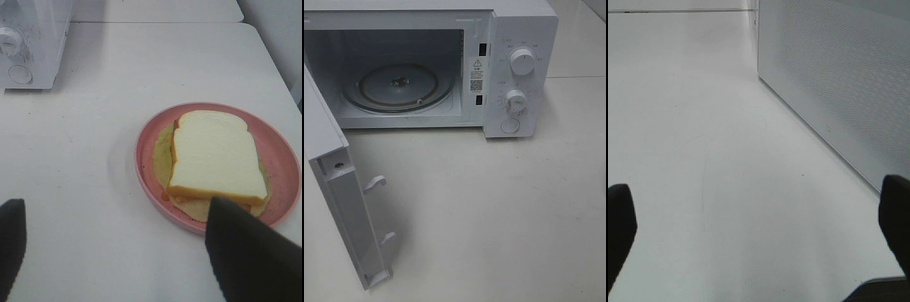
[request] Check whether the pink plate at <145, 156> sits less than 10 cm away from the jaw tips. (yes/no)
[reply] No
